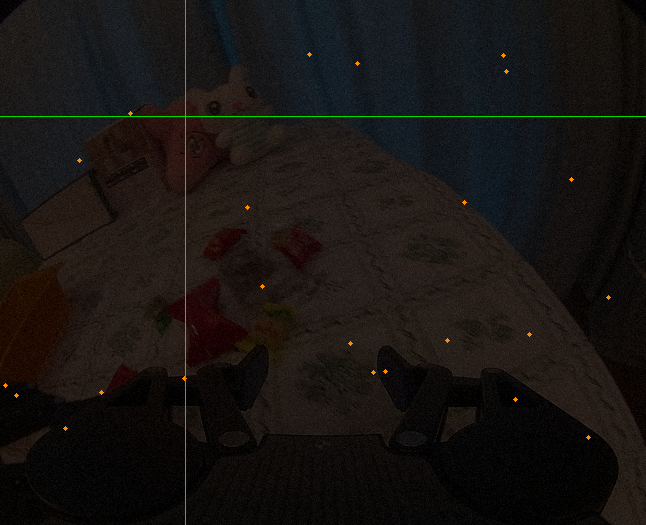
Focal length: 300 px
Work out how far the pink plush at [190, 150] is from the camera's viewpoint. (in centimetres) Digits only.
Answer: 47.6
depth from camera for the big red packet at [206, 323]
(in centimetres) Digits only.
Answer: 20.6
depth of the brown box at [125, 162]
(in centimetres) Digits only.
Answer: 45.8
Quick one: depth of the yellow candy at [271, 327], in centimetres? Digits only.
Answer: 20.9
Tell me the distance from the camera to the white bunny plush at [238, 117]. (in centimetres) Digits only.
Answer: 44.4
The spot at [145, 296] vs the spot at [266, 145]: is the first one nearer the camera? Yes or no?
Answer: Yes.
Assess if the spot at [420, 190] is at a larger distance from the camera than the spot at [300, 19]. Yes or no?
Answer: No.
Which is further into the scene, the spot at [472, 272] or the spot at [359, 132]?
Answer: spot at [359, 132]
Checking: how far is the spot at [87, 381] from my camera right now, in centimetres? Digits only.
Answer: 22.0
